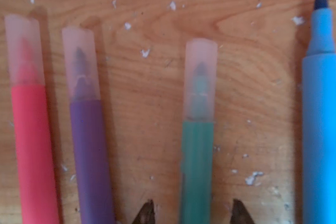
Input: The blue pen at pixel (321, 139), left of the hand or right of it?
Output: Right.
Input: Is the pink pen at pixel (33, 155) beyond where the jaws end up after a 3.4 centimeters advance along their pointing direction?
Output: No
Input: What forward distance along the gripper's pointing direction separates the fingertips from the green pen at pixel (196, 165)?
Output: 1.1 centimeters more.
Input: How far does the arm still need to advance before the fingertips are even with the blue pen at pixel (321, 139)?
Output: 1.0 centimeters.
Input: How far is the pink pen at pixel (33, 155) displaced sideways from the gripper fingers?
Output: Something like 7.8 centimeters left.
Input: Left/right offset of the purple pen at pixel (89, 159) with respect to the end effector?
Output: Estimate: 4.8 centimeters left.
